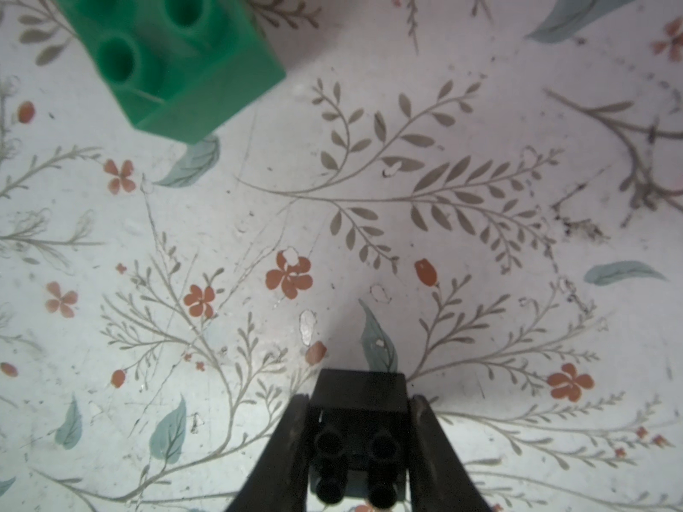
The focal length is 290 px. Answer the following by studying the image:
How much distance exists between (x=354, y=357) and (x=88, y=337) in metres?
0.108

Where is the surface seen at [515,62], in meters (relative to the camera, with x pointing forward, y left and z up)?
(0.082, -0.053, 0.055)

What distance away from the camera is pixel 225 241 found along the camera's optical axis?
0.351 ft

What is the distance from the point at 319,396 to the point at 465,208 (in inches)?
2.85

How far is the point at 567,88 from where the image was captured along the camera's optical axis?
8.2 centimetres

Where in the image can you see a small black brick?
(358, 443)

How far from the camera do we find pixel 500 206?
0.297 feet

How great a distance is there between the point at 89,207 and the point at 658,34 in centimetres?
19.3

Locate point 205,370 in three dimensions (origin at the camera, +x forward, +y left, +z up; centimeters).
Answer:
(11.8, 5.4, -4.2)

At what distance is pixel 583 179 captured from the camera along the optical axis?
0.085m

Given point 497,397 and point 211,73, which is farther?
point 497,397

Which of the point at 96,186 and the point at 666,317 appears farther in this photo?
the point at 96,186

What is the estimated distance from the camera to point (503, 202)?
3.55 inches

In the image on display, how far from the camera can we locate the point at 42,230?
0.117 meters

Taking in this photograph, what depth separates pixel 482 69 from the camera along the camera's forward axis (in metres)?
0.084

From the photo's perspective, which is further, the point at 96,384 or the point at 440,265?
the point at 96,384

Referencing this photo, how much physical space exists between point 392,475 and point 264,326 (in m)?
0.062

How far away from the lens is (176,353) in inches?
4.67
